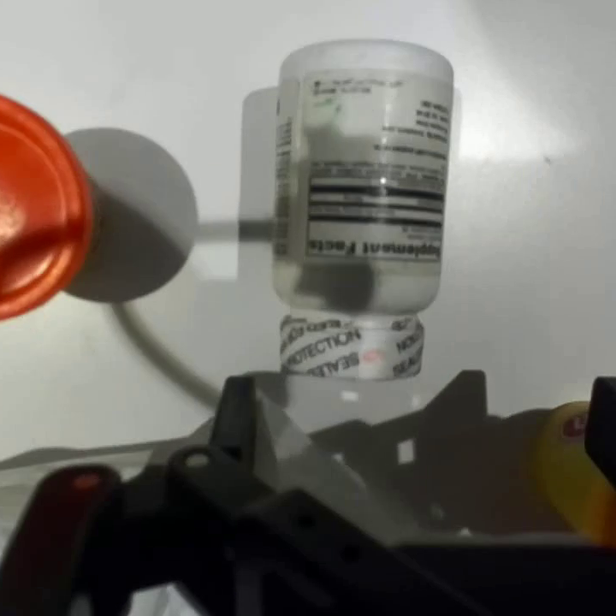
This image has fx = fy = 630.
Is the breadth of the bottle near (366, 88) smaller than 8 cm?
Yes.
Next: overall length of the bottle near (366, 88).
The true length of the bottle near (366, 88), not its pixel size, is 8.5 cm.
